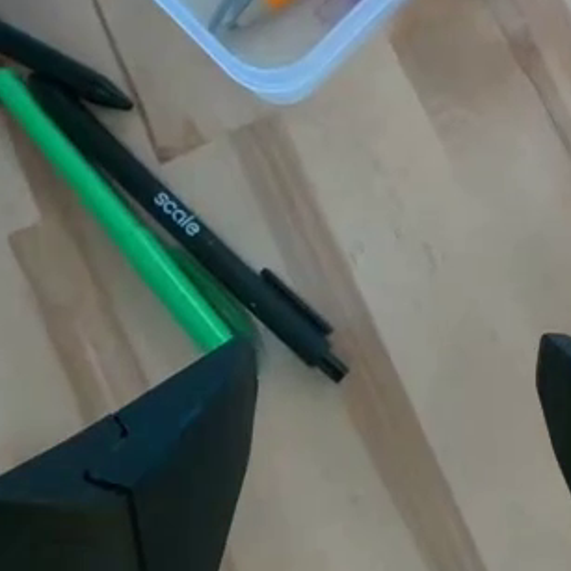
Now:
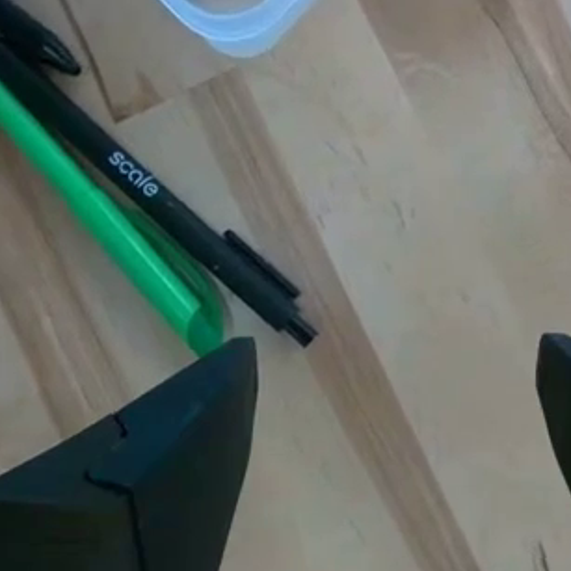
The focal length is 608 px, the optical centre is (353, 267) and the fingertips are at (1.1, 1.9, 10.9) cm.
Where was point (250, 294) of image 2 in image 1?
[285, 330]
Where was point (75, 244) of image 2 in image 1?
[119, 279]
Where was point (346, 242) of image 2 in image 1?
[379, 282]
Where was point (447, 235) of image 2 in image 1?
[477, 277]
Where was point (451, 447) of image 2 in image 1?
[478, 487]
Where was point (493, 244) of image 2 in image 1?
[522, 287]
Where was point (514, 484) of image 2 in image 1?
[538, 524]
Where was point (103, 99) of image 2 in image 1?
[149, 141]
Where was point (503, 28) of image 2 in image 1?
[533, 78]
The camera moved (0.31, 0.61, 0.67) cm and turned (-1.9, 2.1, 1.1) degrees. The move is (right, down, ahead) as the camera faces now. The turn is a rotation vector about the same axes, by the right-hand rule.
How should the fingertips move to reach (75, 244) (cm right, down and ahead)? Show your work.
Match in image 1: (119, 279)
Lens distortion: small
Without the rotation = (119, 279) rotated by (1.9, -2.1, -1.1) degrees = (93, 264)
Disparity in y = 264 - 244 = 20 px
Pixels from centre = 264 - 267 = -3 px
Depth = (focal length * move down - pixels from centre * move ahead) / disparity = (608 * 0.61 - (-3) * 0.67) / 20 = (370.88 - (-2.01)) / 20 = 372.89 / 20 = 18.6 cm
Right of the camera = (x - centre x) * depth / focal length = (75 - 353) * 18.6 / 608 = -8.5 cm
Down from the camera = (y - centre y) * depth / focal length = (244 - 267) * 18.6 / 608 = -0.7 cm
Offset = (right, down, depth) - fingertips = (-8.5, -0.7, 18.6) - (1.1, 1.9, 10.9) = (-9.6, -2.6, 7.7) cm
Between the fingers? no
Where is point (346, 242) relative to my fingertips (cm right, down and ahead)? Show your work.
Match in image 1: (379, 282)
Lens distortion: small
Without the rotation = (379, 282) rotated by (1.9, -2.1, -1.1) degrees = (357, 262)
Disparity in y = 262 - 242 = 20 px
Pixels from centre = 262 - 267 = -5 px
Depth = (focal length * move down - pixels from centre * move ahead) / disparity = (608 * 0.61 - (-5) * 0.67) / 20 = (370.88 - (-3.35)) / 20 = 374.23 / 20 = 18.7 cm
Right of the camera = (x - centre x) * depth / focal length = (346 - 353) * 18.7 / 608 = -0.2 cm
Down from the camera = (y - centre y) * depth / focal length = (242 - 267) * 18.7 / 608 = -0.8 cm
Offset = (right, down, depth) - fingertips = (-0.2, -0.8, 18.7) - (1.1, 1.9, 10.9) = (-1.3, -2.7, 7.8) cm
Between the fingers? no
